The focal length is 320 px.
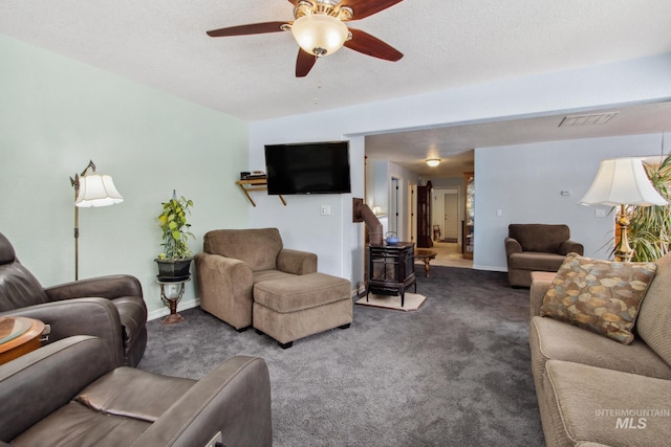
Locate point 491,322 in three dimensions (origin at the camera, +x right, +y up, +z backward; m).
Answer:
(1.50, -0.96, -3.04)

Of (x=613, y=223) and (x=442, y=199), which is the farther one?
(x=442, y=199)

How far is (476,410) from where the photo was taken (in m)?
1.70

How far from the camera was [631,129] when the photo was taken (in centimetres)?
440

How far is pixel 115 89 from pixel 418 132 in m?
3.49

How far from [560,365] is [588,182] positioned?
5022 mm

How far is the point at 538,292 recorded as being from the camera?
6.73 ft

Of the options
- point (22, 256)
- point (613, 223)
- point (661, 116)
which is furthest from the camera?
point (613, 223)

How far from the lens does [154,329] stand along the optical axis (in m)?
2.85

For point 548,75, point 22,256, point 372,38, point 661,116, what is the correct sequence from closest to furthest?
point 372,38, point 22,256, point 548,75, point 661,116

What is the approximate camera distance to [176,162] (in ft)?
10.8

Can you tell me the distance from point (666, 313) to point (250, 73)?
302 cm

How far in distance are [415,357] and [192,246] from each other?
2579mm

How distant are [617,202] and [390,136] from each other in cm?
308

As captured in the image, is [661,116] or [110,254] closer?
[110,254]

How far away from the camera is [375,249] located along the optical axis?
11.7 ft

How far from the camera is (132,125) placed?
2895mm

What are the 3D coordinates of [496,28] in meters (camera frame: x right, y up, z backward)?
(1.02, 1.24, -2.00)

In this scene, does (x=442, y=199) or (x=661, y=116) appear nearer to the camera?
(x=661, y=116)

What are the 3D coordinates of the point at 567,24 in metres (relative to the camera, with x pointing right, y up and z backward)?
(1.43, 1.23, -1.95)

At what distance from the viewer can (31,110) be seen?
227 cm

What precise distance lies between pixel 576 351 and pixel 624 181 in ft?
4.11

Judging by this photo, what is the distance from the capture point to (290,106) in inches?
139
